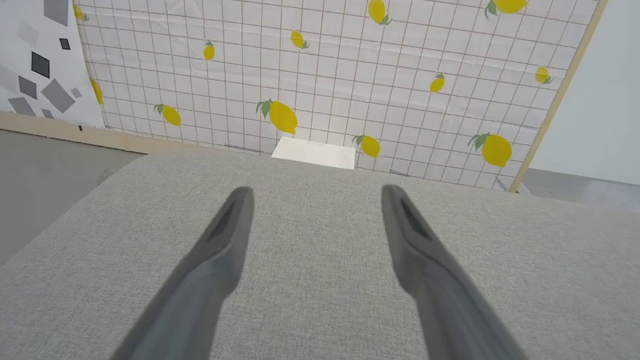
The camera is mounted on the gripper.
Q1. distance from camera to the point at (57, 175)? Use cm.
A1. About 94.6 cm.

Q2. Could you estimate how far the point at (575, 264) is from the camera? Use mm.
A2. About 305 mm.

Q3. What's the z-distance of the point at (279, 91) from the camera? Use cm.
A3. About 87.7 cm.

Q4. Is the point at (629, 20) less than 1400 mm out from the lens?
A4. Yes.

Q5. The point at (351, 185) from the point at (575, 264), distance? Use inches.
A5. About 9.1 in.

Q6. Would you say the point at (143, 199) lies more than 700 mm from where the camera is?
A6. No.

